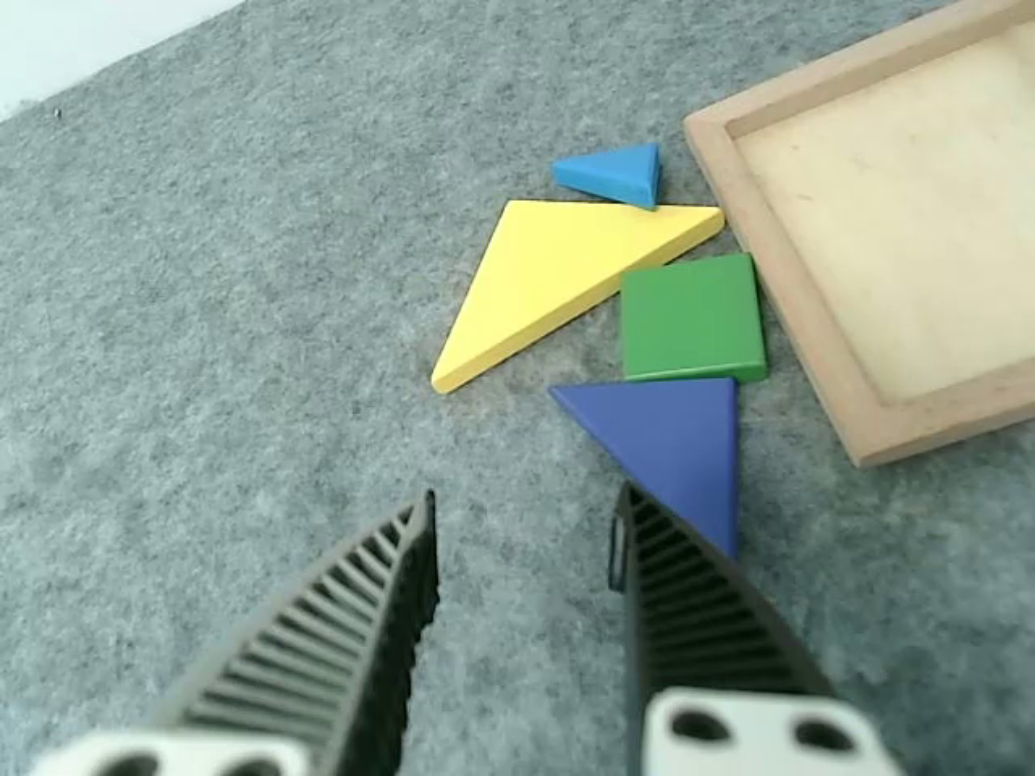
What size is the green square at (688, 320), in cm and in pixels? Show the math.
Actual size ≈ 3.4 cm
Edges: (621, 324), (760, 316)
Apparent size = √((760 - 621)² + (324 - 316)²) = 139 px
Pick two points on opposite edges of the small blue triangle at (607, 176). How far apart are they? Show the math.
Actual size ≈ 3.3 cm
Edges: (553, 176), (659, 176)
Apparent size = 659 - 553 = 106 px
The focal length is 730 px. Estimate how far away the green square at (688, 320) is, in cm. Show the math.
Depth = focal length · actual size / apparent size = 730 · 3.4 / 139 = 17.9 cm
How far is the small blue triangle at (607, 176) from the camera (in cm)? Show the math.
Depth = focal length · actual size / apparent size = 730 · 3.3 / 106 = 22.7 cm
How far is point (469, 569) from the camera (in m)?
0.176
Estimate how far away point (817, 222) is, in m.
0.184
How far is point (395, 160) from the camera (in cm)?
25.1
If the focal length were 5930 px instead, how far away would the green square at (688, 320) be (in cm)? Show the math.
Depth = focal length · actual size / apparent size = 5930 · 3.4 / 139 = 145.1 cm
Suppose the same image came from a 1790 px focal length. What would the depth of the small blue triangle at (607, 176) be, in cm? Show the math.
Depth = focal length · actual size / apparent size = 1790 · 3.3 / 106 = 55.7 cm
